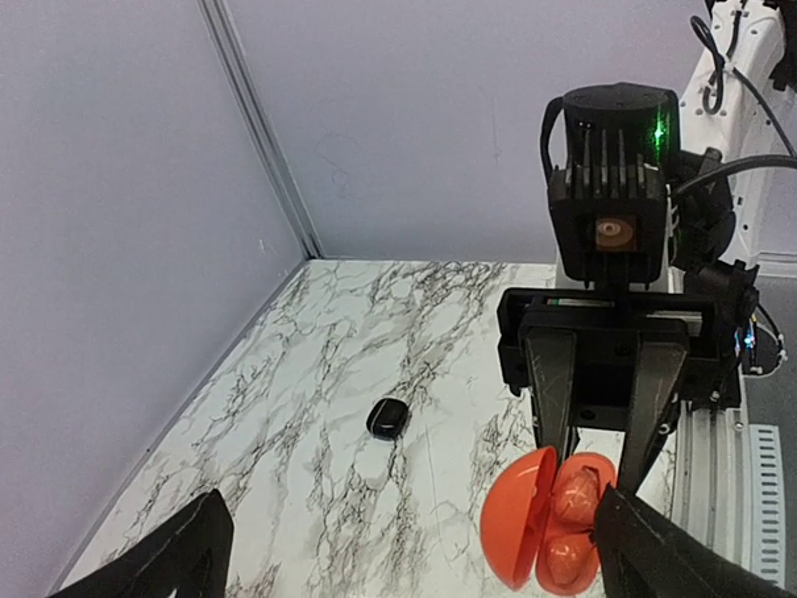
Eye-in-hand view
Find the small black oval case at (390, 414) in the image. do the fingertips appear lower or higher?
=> lower
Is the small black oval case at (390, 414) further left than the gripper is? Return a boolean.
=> true
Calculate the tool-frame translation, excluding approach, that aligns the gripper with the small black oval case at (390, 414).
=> 0.024 meters to the left, 0.270 meters down
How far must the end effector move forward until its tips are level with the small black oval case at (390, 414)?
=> around 0.356 meters
